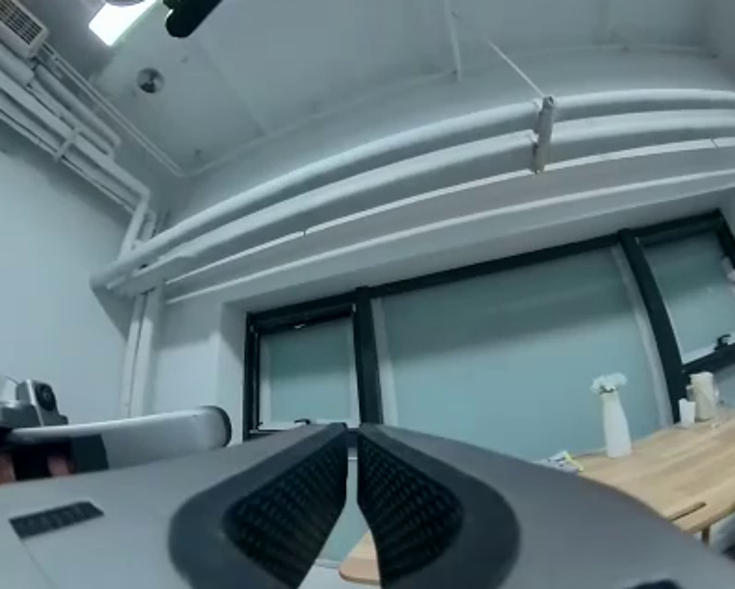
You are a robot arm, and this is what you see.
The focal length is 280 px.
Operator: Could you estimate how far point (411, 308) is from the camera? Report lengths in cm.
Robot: about 165.1 cm
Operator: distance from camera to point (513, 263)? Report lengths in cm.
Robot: about 149.2 cm
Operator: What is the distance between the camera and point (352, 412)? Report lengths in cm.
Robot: about 153.7 cm
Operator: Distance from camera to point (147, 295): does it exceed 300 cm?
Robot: no
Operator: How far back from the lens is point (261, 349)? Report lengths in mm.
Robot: about 1883 mm
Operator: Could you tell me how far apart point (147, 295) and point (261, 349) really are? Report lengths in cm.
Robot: about 100.2 cm
